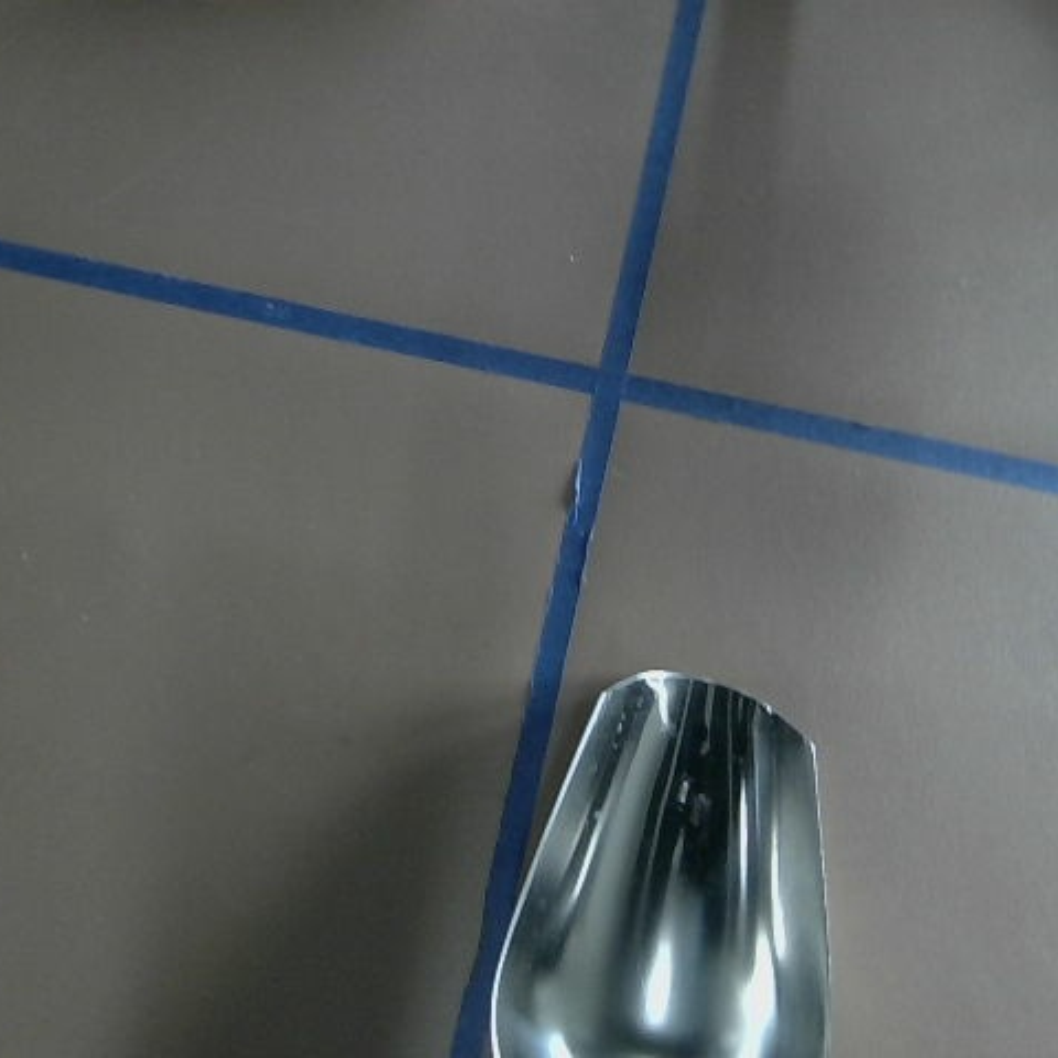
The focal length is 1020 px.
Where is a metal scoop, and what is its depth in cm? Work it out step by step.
Location: (666, 937)
Opposite edges: (532, 865), (821, 865)
Size in the image = 821 − 532 = 289 px
Real size ≈ 9.3 cm
Distance = focal length × real size ÷ size in the image = 1020 × 9.3 ÷ 289 = 32.8 cm
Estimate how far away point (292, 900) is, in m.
0.335
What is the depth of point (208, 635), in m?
0.346
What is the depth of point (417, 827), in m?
0.339
